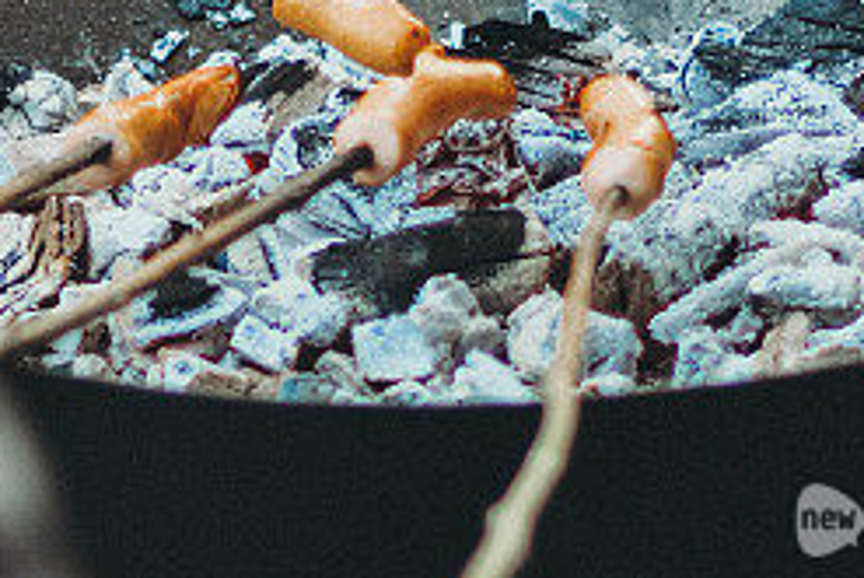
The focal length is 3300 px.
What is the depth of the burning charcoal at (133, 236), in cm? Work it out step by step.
Endpoints: (88, 239), (174, 239)
True span: about 5.8 cm
Apparent span = 174 - 88 = 86 px
Distance = focal length * true span / apparent span = 3300 * 5.8 / 86 = 222.6 cm
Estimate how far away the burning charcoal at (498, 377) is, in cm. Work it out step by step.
Endpoints: (456, 393), (535, 391)
True span: about 4.9 cm
Apparent span = sqrt((535 - 456)^2 + (393 - 391)^2) = 79 px
Distance = focal length * true span / apparent span = 3300 * 4.9 / 79 = 204.7 cm
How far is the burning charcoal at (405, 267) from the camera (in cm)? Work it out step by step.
Endpoints: (313, 284), (525, 224)
True span: about 14.3 cm
Apparent span = sqrt((525 - 313)^2 + (284 - 224)^2) = 220 px
Distance = focal length * true span / apparent span = 3300 * 14.3 / 220 = 214.5 cm
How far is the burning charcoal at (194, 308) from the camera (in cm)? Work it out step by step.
Endpoints: (131, 335), (243, 288)
True span: about 8.0 cm
Apparent span = sqrt((243 - 131)^2 + (335 - 288)^2) = 121 px
Distance = focal length * true span / apparent span = 3300 * 8.0 / 121 = 218.2 cm
